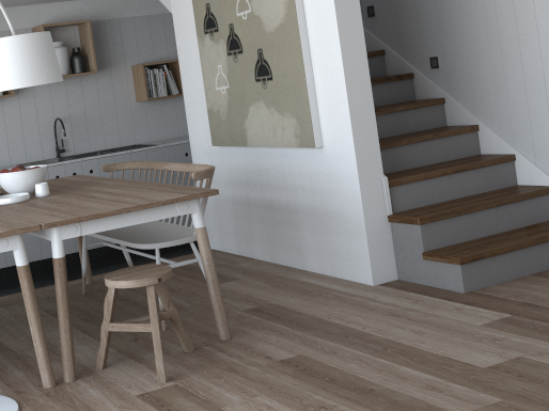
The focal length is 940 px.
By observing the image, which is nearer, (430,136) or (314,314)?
(314,314)

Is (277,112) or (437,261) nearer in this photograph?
(437,261)

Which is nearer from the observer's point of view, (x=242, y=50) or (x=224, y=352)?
(x=224, y=352)

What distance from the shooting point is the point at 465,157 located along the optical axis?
6331mm

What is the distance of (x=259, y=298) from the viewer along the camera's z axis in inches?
221

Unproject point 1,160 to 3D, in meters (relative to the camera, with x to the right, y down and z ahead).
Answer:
(-2.38, -0.37, 8.08)

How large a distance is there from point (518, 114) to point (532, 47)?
440 millimetres

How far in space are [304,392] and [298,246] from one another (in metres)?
2.25

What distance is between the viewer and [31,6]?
8123 millimetres

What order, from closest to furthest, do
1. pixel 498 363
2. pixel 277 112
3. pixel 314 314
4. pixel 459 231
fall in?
pixel 498 363 → pixel 314 314 → pixel 459 231 → pixel 277 112

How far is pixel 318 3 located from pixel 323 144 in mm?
847

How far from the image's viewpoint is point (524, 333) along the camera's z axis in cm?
450

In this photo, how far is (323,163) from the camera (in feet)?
19.0

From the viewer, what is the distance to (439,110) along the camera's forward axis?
6.57 metres

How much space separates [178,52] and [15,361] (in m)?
3.07

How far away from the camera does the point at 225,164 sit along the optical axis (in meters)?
6.84

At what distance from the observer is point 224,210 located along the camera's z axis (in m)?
6.98

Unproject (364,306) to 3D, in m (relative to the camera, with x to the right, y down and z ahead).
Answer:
(0.46, 0.52, 5.21)

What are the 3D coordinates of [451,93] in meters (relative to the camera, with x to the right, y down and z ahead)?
(1.17, -0.76, 6.53)

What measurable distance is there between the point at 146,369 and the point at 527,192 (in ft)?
8.50

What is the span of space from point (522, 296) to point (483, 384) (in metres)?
1.28

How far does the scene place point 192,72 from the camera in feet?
23.0

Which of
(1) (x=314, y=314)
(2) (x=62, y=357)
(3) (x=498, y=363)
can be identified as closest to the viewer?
(3) (x=498, y=363)
